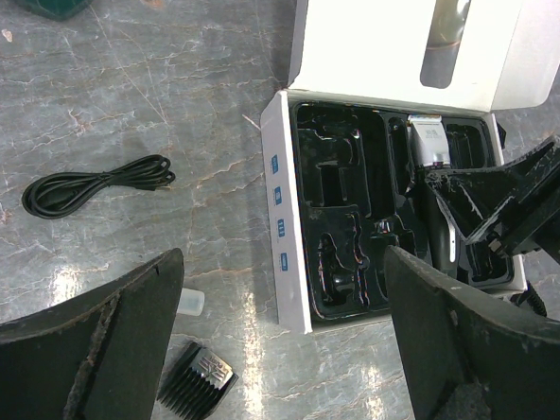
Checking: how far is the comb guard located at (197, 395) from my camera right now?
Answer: 0.300 metres
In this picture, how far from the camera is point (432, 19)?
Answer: 0.350 metres
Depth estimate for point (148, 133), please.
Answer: 0.330 metres
